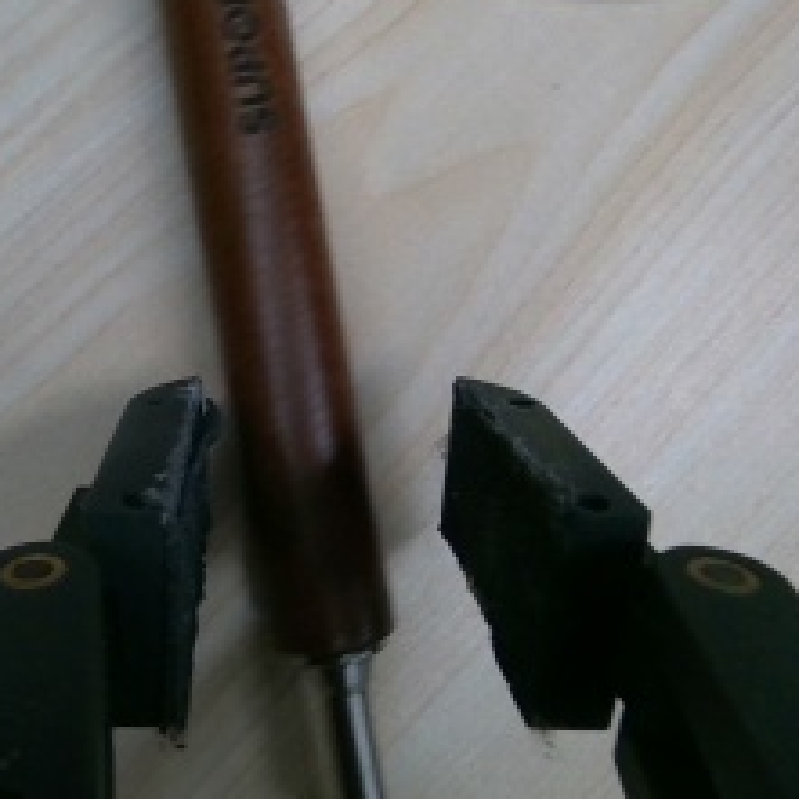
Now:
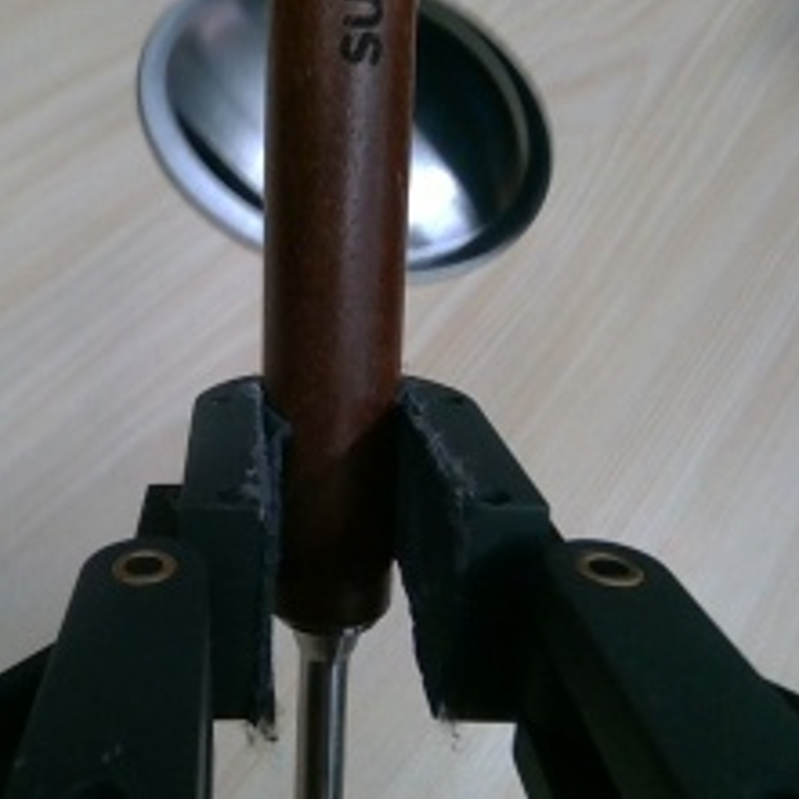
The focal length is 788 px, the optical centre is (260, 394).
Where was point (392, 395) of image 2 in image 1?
on the gripper
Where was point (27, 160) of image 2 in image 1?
out of view
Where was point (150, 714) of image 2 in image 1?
on the gripper
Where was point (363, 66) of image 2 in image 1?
moved
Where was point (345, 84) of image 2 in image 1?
moved
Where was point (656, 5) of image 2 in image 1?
out of view
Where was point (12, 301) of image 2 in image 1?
out of view
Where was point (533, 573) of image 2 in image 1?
on the gripper
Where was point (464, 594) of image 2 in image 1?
on the gripper
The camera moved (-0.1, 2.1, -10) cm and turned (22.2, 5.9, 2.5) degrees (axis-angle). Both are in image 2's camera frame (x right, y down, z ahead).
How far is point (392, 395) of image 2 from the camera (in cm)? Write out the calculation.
Same point in image 1: it moves with the camera, so can't triangulate
Estimated depth ~ 9.5 cm
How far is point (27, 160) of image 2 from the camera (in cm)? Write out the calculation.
Same point in image 1: out of view, so can't triangulate
Estimated depth ~ 24.4 cm
